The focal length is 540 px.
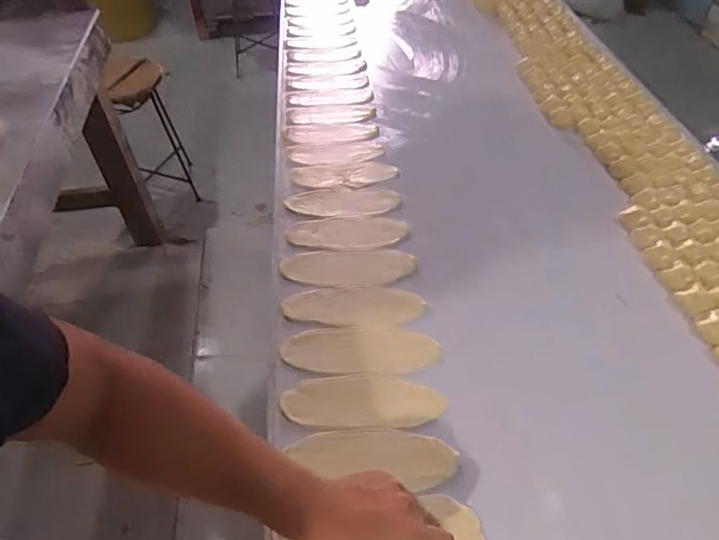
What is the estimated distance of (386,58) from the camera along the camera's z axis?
1.338 metres

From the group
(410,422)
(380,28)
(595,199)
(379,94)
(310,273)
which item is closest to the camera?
(410,422)

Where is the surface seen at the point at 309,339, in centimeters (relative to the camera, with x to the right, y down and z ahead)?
(-6.8, 9.4, 72.8)

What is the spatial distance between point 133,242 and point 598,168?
1.659 metres

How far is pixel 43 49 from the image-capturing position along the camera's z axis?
4.710 ft

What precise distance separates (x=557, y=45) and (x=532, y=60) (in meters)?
0.115

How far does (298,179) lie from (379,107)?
1.066 feet

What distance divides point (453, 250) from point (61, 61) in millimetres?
1195

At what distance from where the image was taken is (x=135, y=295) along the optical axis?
1994 mm

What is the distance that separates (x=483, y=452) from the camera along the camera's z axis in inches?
27.88

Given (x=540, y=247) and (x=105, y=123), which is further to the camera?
(x=105, y=123)

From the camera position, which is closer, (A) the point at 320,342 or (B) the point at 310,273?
(A) the point at 320,342

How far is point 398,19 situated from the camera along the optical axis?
4.973 ft

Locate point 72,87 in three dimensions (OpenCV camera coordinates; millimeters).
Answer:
(-759, -483, 1373)

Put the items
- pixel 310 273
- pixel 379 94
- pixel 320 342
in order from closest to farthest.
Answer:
pixel 320 342 → pixel 310 273 → pixel 379 94

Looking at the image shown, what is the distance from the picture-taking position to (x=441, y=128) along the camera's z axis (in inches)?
43.35

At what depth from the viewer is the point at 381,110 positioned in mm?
1178

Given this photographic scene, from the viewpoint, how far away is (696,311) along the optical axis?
76.1 centimetres

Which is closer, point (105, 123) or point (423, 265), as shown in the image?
point (423, 265)

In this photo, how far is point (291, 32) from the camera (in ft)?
4.904

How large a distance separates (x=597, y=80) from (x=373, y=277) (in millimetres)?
742

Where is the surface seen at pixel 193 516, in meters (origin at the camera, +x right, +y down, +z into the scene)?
(-0.413, 0.613, 1.314)

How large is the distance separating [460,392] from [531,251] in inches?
10.86
